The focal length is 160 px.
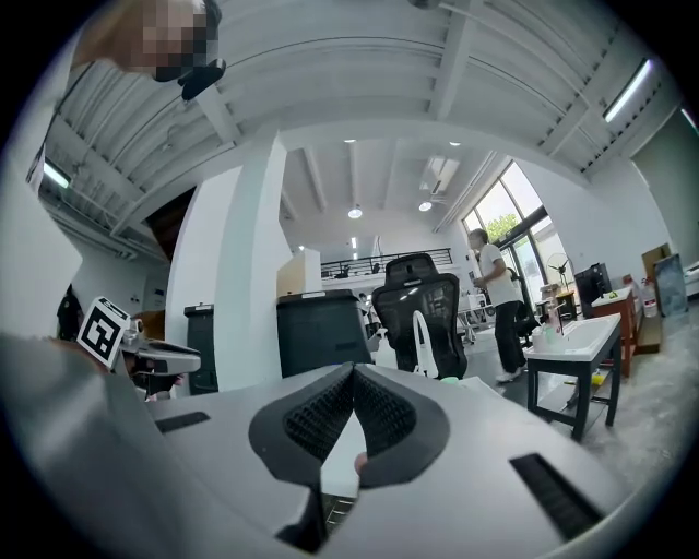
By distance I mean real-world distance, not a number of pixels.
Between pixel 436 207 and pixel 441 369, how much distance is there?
7697mm

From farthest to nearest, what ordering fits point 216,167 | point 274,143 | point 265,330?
point 216,167, point 274,143, point 265,330

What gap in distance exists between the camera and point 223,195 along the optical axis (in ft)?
5.138

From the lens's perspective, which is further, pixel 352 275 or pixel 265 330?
pixel 352 275

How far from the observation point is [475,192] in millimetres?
4821

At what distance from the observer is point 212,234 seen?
4.632ft

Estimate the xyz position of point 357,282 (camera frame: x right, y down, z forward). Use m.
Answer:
(0.198, 0.068, 6.349)

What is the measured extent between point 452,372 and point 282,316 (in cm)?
108.4

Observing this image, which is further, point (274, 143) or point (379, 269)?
point (379, 269)

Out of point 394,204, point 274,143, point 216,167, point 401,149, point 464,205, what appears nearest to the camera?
point 274,143

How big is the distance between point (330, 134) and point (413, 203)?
6404 mm

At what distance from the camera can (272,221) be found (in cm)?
93.2

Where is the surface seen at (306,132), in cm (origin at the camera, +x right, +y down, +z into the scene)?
(-39.9, -127.8, 111.3)

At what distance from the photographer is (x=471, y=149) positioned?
12.437 ft

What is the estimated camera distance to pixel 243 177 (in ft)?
2.774

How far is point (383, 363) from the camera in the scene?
0.551 m

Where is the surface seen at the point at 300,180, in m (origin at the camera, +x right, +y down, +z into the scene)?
(-1.881, -3.639, 5.327)

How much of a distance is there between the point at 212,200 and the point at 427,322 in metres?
2.351

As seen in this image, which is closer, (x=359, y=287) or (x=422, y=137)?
(x=422, y=137)

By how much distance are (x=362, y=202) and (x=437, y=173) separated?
3199mm

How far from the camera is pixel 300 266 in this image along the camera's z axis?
7.038ft

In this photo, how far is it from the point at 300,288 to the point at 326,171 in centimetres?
504.0

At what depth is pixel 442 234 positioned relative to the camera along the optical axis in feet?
22.289
